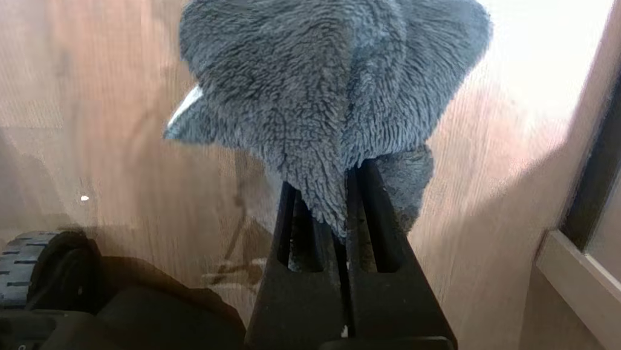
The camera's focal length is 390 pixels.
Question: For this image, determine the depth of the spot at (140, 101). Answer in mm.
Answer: 462

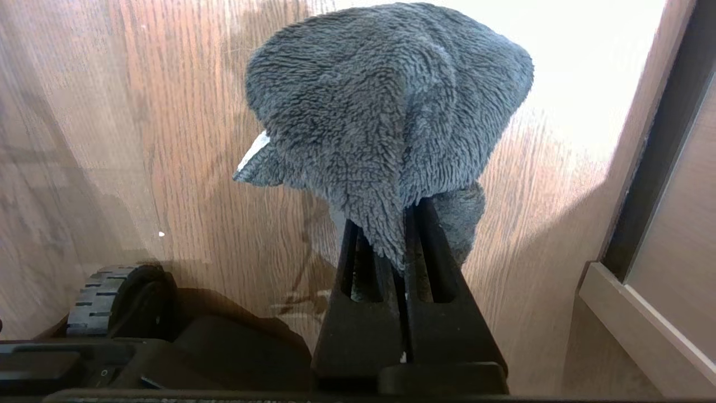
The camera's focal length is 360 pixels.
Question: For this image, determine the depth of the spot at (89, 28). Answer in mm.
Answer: 411

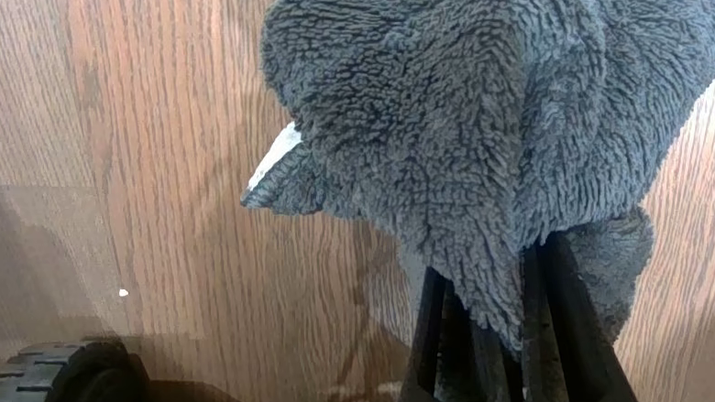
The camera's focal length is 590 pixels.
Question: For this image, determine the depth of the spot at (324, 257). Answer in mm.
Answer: 522

